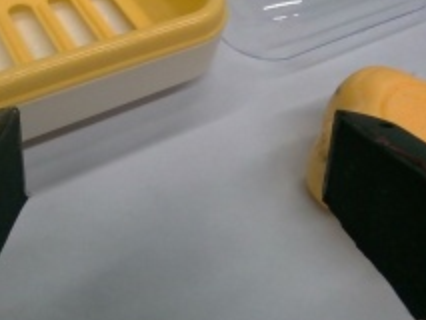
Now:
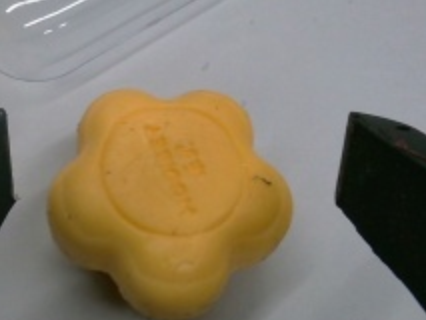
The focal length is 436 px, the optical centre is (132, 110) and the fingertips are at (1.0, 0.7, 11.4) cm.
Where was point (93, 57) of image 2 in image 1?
[312, 48]
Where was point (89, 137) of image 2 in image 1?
[360, 97]
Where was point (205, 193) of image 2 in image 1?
out of view
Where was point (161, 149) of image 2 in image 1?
out of view
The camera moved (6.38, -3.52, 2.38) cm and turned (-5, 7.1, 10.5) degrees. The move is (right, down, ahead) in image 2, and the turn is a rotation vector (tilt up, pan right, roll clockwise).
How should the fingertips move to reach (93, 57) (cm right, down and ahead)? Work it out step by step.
Match in image 1: (312, 48)
Lens distortion: small
With the camera's turn undone = (312, 48) rotated by (5, -7.1, -10.5) degrees = (237, -14)
Disparity in x = 237 - 93 = 144 px
Pixels from centre = 237 - 132 = 105 px
Depth = (focal length * move right - pixels from centre * move ahead) / disparity = (436 * 6.38 - 105 * 2.38) / 144 = (2781.68 - 249.9) / 144 = 2531.78 / 144 = 17.6 cm
Right of the camera = (x - centre x) * depth / focal length = (93 - 132) * 17.6 / 436 = -1.6 cm
Down from the camera = (y - centre y) * depth / focal length = (57 - 110) * 17.6 / 436 = -2.1 cm
Offset = (right, down, depth) - fingertips = (-1.6, -2.1, 17.6) - (1.0, 0.7, 11.4) = (-2.6, -2.8, 6.2) cm
Between the fingers? no
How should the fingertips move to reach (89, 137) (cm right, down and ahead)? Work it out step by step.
Match in image 1: (360, 97)
Lens distortion: small
With the camera's turn undone = (360, 97) rotated by (5, -7.1, -10.5) degrees = (288, 26)
Disparity in x = 288 - 89 = 199 px
Pixels from centre = 288 - 132 = 156 px
Depth = (focal length * move right - pixels from centre * move ahead) / disparity = (436 * 6.38 - 156 * 2.38) / 199 = (2781.68 - 371.28) / 199 = 2410.4 / 199 = 12.1 cm
Right of the camera = (x - centre x) * depth / focal length = (89 - 132) * 12.1 / 436 = -1.2 cm
Down from the camera = (y - centre y) * depth / focal length = (137 - 110) * 12.1 / 436 = 0.7 cm
Offset = (right, down, depth) - fingertips = (-1.2, 0.7, 12.1) - (1.0, 0.7, 11.4) = (-2.2, 0.0, 0.7) cm
Between the fingers? maybe
